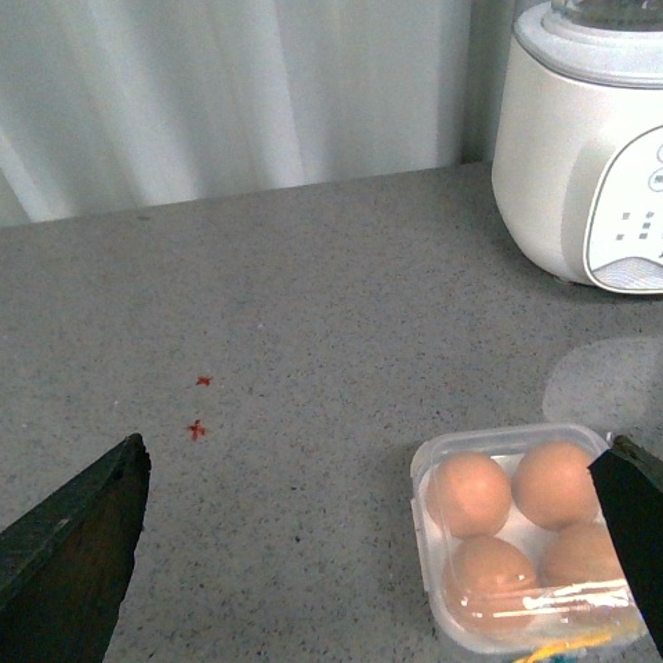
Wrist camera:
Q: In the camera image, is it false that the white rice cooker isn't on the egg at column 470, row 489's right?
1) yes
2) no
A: 1) yes
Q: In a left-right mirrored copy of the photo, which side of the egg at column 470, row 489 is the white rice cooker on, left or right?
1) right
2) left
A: 2) left
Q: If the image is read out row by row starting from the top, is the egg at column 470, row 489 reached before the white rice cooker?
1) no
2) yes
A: 1) no
